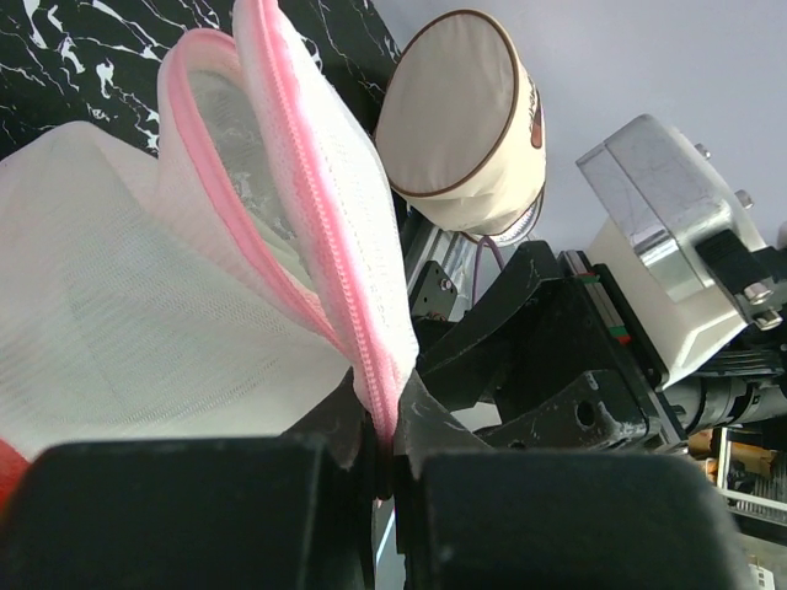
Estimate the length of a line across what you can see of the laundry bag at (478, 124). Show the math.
Real size ~ 16.3 cm
Edges: (384, 99), (544, 142)
Size in the image = sqrt((544 - 384)**2 + (142 - 99)**2) = 166 px
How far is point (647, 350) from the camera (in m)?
0.159
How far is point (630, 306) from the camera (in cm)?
16.9
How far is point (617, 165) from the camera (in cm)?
13.3
